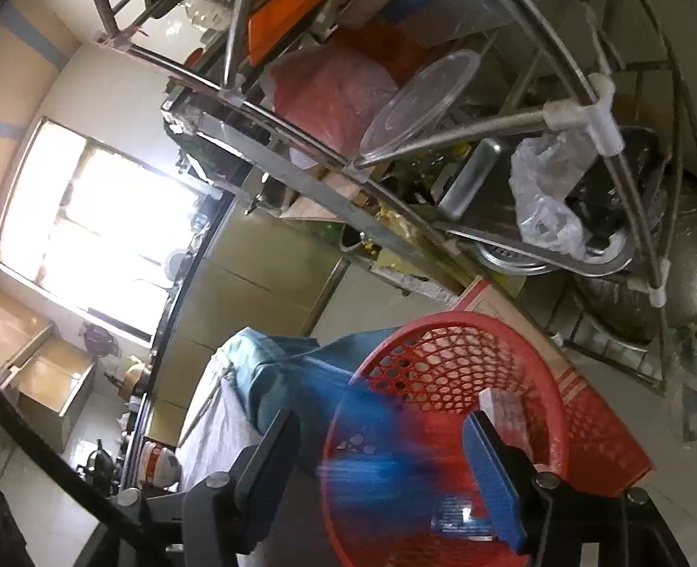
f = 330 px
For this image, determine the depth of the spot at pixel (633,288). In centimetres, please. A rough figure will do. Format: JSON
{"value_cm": 22}
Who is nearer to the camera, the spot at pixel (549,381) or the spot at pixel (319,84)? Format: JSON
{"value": "spot at pixel (549,381)"}
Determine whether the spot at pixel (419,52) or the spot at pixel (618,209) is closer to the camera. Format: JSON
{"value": "spot at pixel (618,209)"}
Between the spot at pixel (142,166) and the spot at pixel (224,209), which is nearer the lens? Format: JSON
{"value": "spot at pixel (224,209)"}
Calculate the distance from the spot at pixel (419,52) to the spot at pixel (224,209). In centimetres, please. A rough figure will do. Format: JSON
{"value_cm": 135}
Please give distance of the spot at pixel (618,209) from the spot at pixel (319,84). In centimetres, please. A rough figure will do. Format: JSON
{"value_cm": 44}
